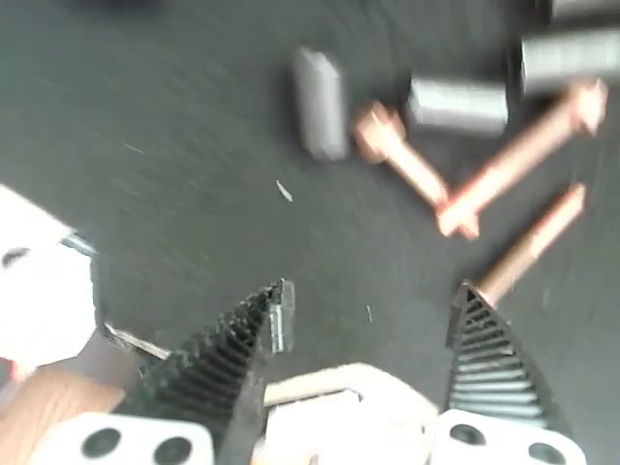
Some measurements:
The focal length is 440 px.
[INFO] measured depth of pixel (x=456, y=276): 234mm
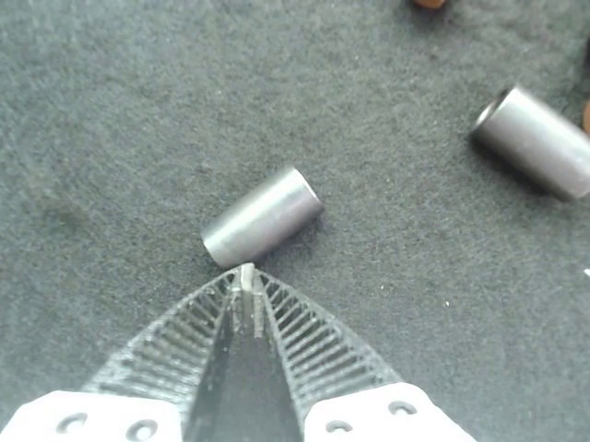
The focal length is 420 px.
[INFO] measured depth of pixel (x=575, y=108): 146mm
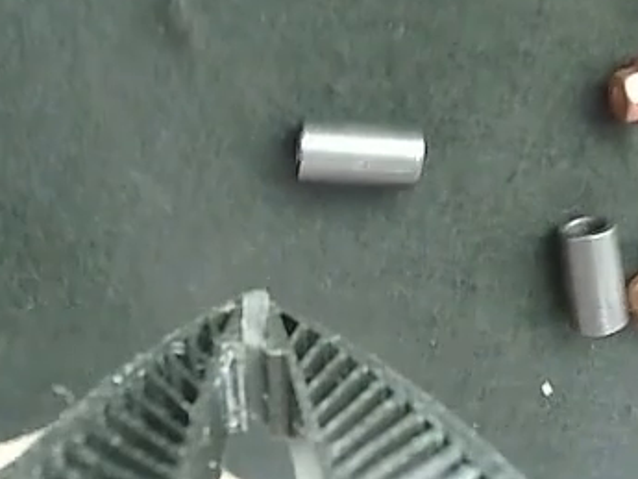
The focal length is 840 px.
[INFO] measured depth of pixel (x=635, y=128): 248mm
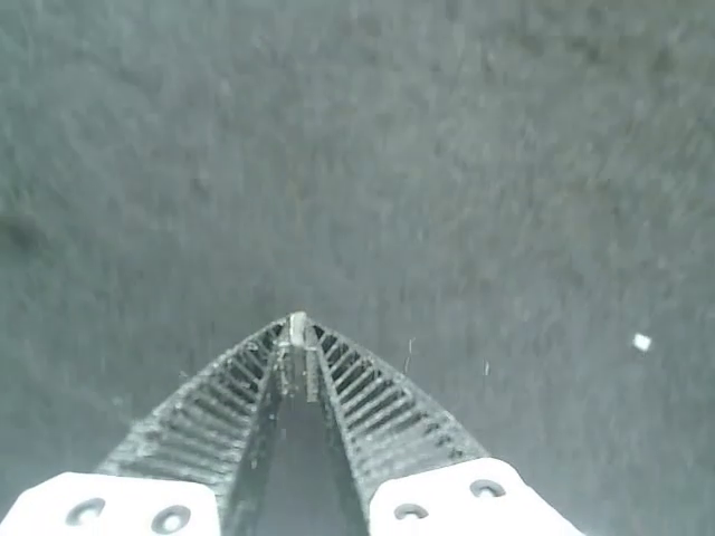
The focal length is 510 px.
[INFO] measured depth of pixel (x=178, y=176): 145mm
